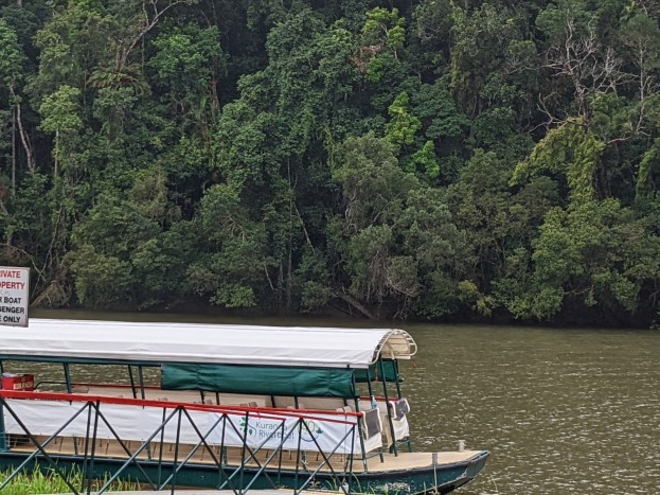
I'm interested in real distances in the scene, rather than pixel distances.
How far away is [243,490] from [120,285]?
3292 cm

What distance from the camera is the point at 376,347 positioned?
13842mm

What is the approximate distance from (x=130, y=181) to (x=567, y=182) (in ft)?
57.2

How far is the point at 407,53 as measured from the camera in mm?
45454

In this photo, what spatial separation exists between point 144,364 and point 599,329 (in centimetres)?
2743

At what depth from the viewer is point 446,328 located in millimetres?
38568

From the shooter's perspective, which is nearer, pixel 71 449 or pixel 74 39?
pixel 71 449

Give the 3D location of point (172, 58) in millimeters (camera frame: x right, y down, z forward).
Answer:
(-6797, -8135, 45173)

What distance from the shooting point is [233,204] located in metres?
42.1

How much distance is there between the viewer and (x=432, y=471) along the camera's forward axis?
13.8m

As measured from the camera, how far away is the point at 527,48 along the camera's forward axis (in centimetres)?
4221

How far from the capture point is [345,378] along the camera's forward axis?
14.0 m

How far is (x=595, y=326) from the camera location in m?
39.7

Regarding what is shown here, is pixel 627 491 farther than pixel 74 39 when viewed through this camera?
No

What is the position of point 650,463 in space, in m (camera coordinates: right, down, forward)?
(5.13, 3.47, 17.77)

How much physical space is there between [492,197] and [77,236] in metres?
16.6

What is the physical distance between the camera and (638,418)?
21582 mm

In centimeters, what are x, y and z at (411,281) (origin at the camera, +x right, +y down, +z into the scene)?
(294, 122, 3919)

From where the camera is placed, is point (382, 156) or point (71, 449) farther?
point (382, 156)

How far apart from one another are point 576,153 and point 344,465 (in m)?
29.0

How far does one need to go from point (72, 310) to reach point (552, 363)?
21013mm
